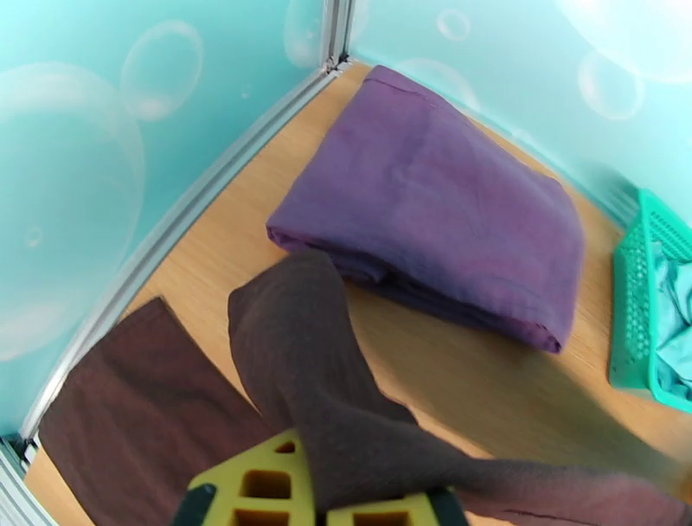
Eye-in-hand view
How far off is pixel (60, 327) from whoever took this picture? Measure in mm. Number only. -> 311
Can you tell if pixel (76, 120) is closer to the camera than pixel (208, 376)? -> yes
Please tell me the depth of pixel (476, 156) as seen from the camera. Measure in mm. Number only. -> 361
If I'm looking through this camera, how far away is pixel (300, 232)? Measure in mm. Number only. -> 318
